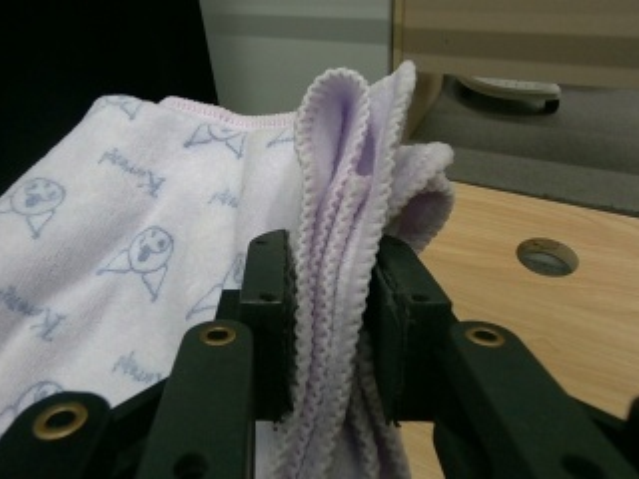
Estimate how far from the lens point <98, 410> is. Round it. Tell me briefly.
Along the camera's viewing axis, point <98, 410> is 0.06 meters out.

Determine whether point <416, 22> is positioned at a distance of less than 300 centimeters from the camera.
Yes

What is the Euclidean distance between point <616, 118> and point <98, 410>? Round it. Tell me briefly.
The distance from point <616, 118> to point <98, 410> is 2.00 meters.

